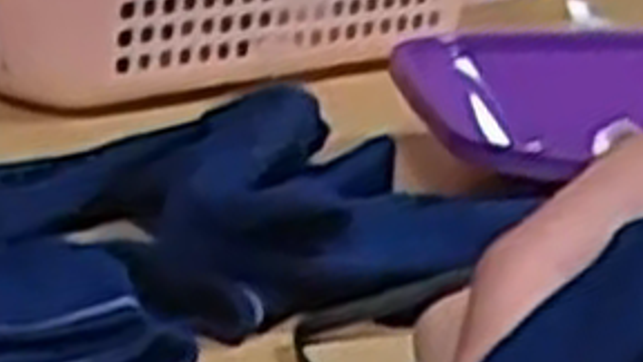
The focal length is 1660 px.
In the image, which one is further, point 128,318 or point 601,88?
point 601,88

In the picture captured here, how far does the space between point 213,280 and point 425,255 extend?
0.208 ft

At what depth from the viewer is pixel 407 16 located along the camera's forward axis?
30.11 inches

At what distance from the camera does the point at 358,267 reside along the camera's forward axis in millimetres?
467

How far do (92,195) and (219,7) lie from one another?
0.578 feet

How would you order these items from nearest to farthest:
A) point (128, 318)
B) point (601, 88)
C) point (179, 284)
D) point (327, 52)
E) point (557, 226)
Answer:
point (557, 226), point (128, 318), point (179, 284), point (601, 88), point (327, 52)

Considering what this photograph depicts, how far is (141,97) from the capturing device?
2.248ft

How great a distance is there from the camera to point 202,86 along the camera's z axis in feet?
2.300

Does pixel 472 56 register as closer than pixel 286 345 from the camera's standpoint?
No

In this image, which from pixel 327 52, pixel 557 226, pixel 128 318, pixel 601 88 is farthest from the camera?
pixel 327 52

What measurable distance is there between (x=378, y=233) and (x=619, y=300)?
0.736 ft

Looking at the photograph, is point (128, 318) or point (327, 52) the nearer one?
point (128, 318)

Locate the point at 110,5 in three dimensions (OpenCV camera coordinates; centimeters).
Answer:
(-8.8, -7.3, 68.7)

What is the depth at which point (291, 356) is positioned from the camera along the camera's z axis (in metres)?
0.450

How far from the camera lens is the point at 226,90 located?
0.710m

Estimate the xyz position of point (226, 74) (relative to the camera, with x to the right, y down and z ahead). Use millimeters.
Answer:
(-40, -45, 704)

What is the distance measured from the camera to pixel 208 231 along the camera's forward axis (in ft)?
1.481

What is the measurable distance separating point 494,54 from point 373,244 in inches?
7.58

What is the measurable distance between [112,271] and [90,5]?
279 millimetres

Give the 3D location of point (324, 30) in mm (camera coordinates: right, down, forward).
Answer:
(1, -66, 731)

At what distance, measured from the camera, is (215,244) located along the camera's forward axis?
1.485 ft

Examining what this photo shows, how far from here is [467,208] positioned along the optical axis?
493mm

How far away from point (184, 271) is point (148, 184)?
9.7 cm
